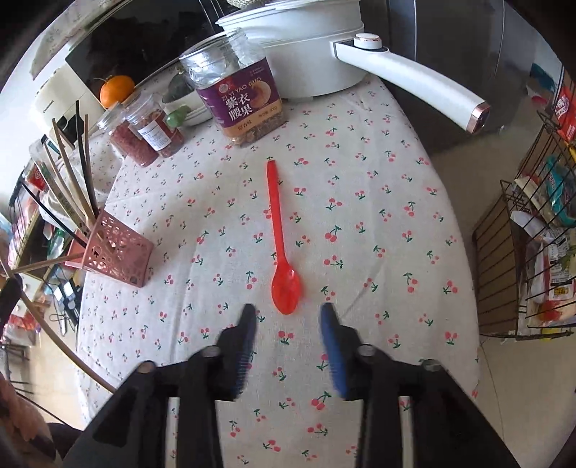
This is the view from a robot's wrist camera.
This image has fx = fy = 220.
[INFO] depth to pixel column 182, row 276 (centimeters): 23.6
[INFO] nearer of pixel column 377, row 205 and pixel column 181, row 247: pixel column 377, row 205
[INFO] point-to-point distance pixel column 377, row 205–pixel column 141, row 244 (centimeters): 29.1
[INFO] pixel column 141, row 244 depth (centimeters): 24.7
[INFO] range pixel column 171, row 296 to pixel column 224, row 226 (centimeters): 10.4
